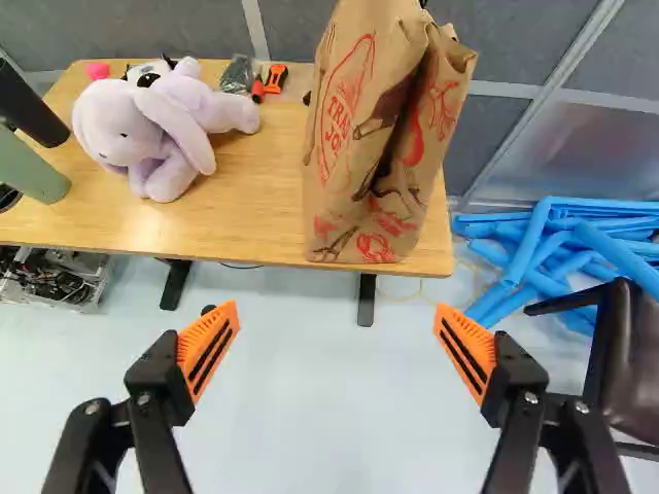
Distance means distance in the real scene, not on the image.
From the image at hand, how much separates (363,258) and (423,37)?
312mm

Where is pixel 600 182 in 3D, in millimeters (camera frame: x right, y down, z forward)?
(1193, -331, 1084)

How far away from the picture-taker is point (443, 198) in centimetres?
50.0

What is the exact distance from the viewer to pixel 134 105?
355 mm

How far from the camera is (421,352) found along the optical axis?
1.04 meters

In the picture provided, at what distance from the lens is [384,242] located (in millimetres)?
398

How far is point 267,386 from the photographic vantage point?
3.190 ft

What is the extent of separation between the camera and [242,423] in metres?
0.92

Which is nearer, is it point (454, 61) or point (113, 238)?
point (454, 61)

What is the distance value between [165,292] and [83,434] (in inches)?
47.36

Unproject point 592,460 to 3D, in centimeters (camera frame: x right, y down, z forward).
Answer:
(8.8, 7.2, 7.9)

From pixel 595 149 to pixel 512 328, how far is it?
0.80 meters

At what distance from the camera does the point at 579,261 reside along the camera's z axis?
3.464 ft

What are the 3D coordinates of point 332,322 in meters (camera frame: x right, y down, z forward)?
(-0.035, 0.299, 1.084)

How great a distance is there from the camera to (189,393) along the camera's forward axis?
118 millimetres

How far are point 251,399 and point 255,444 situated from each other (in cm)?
15.0

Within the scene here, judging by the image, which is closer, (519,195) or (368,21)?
(368,21)

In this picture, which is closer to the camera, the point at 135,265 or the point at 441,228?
the point at 441,228

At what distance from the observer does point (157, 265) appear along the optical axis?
3.808ft

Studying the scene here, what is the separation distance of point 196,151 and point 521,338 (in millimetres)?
1366

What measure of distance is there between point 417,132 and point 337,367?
999 mm

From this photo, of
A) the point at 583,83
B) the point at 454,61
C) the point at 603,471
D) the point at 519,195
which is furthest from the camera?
the point at 519,195

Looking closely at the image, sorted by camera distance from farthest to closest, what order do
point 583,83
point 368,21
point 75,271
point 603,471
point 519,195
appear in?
point 519,195 > point 75,271 > point 583,83 > point 368,21 > point 603,471
